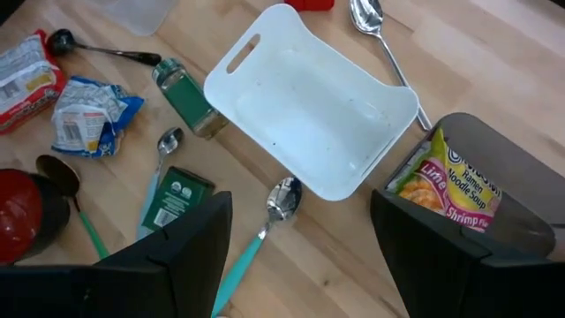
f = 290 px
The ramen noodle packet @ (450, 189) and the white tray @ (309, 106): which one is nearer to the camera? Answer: Should be the ramen noodle packet.
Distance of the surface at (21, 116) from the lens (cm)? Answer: The depth is 41.4 centimeters.
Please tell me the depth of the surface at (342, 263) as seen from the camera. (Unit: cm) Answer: Maybe 33.8 centimeters.
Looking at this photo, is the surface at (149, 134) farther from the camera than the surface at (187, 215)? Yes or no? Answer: Yes.
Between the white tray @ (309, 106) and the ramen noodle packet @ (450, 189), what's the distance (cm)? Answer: Approximately 18.6 centimeters.
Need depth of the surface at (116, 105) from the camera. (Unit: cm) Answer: 37.4 centimeters, roughly.
